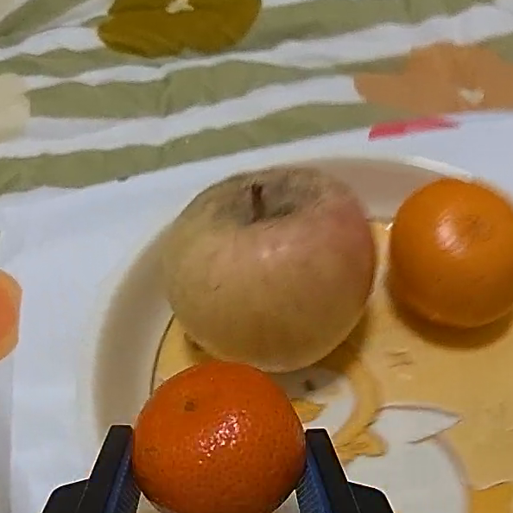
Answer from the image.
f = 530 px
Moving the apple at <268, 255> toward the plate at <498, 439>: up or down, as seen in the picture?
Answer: Down.
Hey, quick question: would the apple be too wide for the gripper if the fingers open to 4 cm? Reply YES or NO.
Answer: YES.
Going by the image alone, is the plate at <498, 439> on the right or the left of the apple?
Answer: Right.
